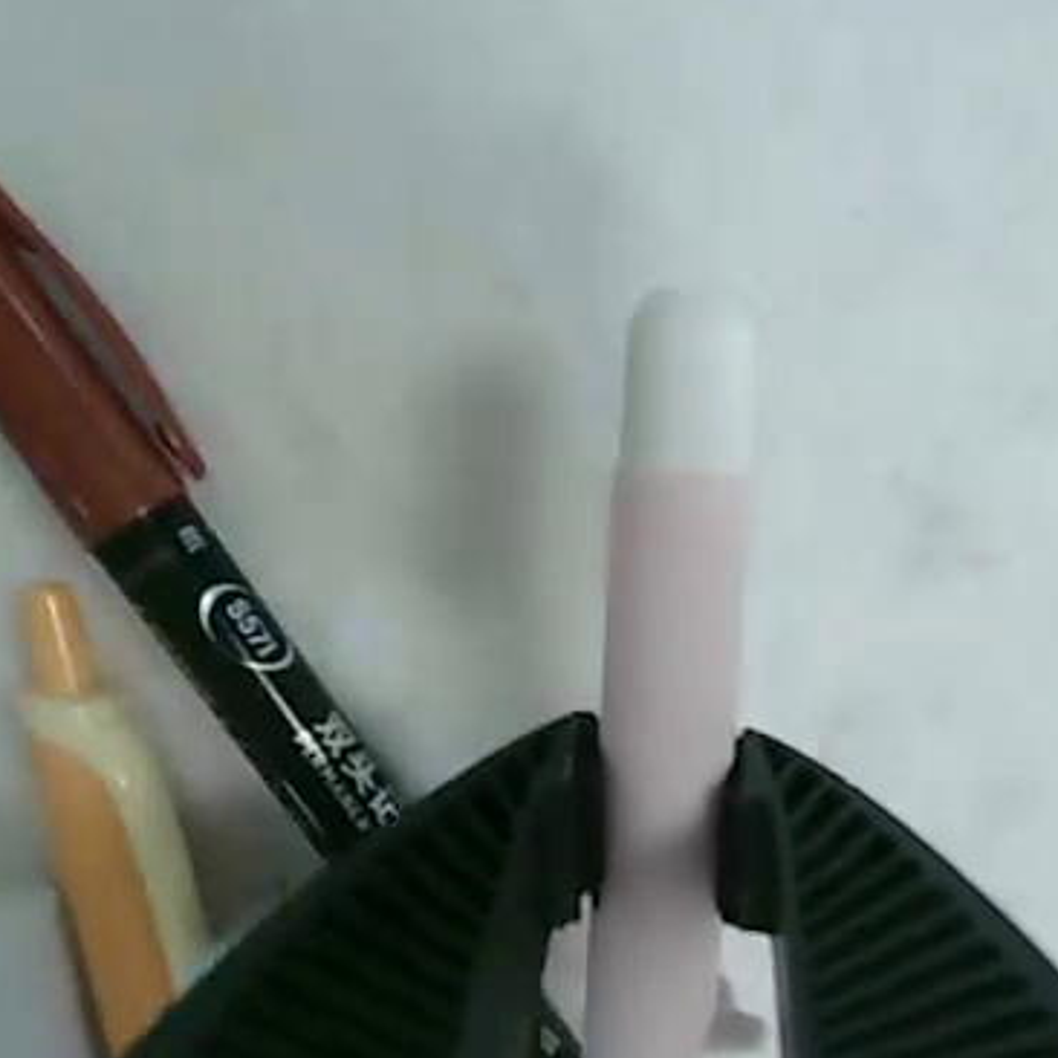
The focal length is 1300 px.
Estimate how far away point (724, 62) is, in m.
0.138
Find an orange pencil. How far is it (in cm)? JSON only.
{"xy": [99, 796], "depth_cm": 14.0}
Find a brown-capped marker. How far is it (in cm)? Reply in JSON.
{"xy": [27, 351], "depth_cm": 13.2}
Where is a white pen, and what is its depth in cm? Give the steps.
Pixel: (683, 518)
Edge pixels: (605, 766), (723, 772)
Size in the image = √((723 − 605)² + (772 − 766)²) = 118 px
Real size ≈ 1.1 cm
Depth = focal length × real size ÷ size in the image = 1300 × 1.1 ÷ 118 = 12.1 cm
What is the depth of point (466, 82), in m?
0.137
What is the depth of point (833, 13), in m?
0.138
